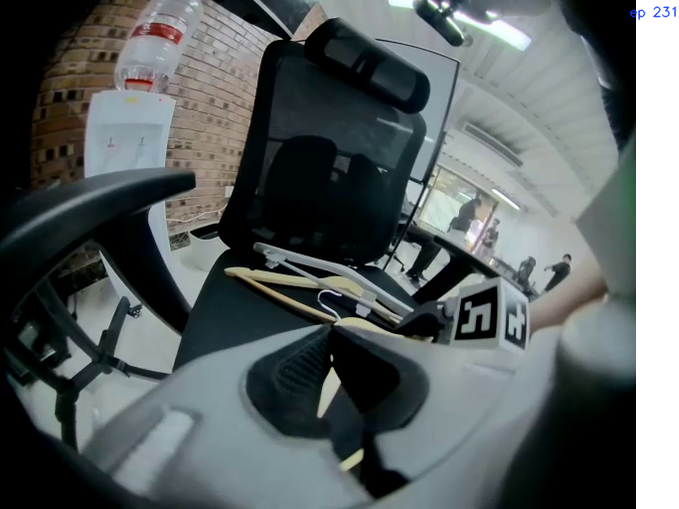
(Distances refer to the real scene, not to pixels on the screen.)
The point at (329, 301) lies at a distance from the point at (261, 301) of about 0.12 meters.
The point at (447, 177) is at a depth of 2.95 meters.
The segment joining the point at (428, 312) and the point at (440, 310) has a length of 0.02 meters.
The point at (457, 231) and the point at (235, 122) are 3.08 meters apart.
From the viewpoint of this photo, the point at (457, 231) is 1.92 meters away.
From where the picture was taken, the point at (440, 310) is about 0.18 meters away.
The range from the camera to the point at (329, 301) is 0.28 meters.
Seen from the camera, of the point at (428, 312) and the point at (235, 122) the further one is the point at (235, 122).
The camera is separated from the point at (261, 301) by 0.22 meters.
